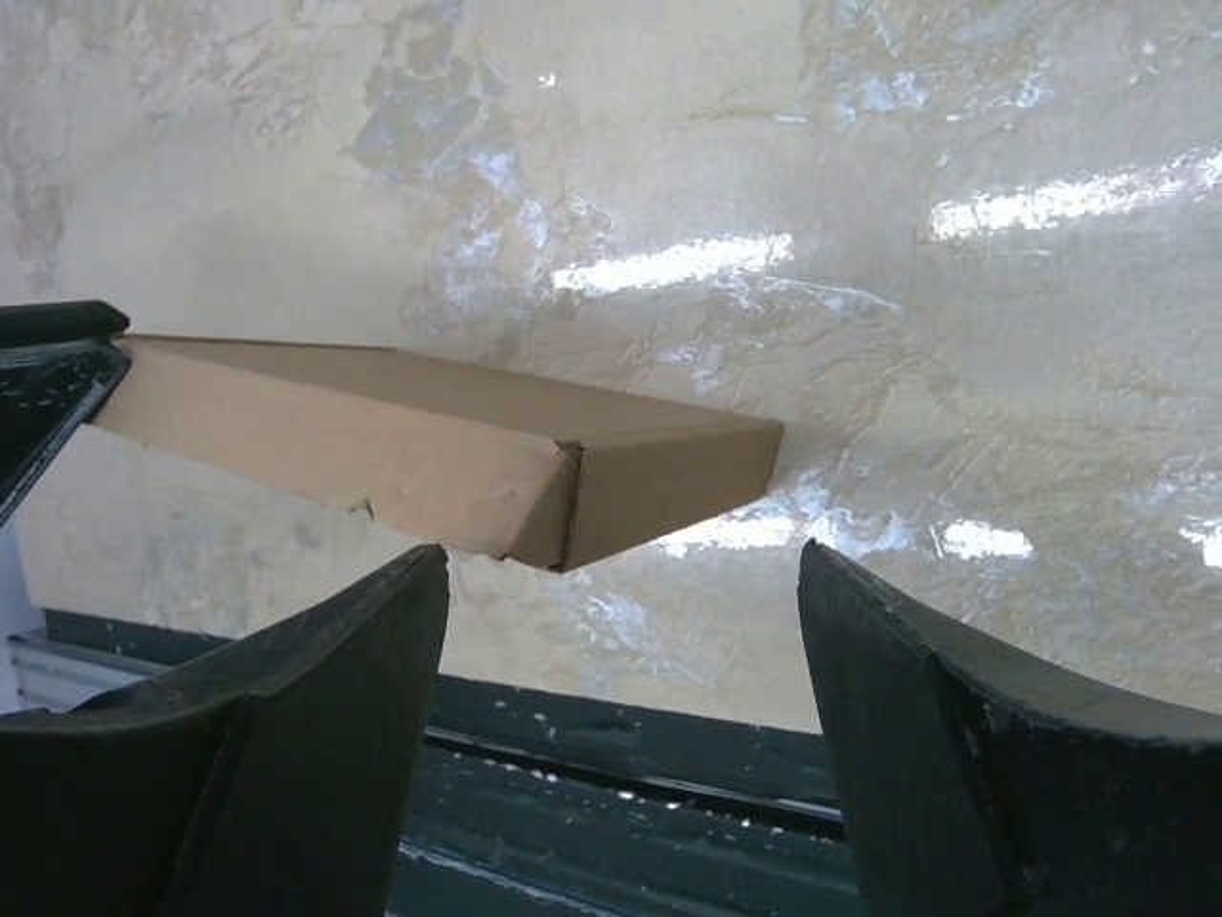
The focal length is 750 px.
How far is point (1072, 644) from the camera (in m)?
0.238
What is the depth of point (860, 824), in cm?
11.1
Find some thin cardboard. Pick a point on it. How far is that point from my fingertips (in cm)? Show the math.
Where the fingertips would meet: at (619, 560), depth ≈ 14.9 cm
Thin cardboard: at (541, 472), depth ≈ 16.0 cm
Forward = object depth - fingertip depth = 16.0 - 14.9 = 1.1 cm
Right of the fingertips ≈ -1.7 cm
Down from the fingertips ≈ -1.7 cm
Total distance = √(forward² + right² + down²) = √(1.1² + (-1.7)² + (-1.7)²) = 2.6 cm
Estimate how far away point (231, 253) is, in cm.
42.6
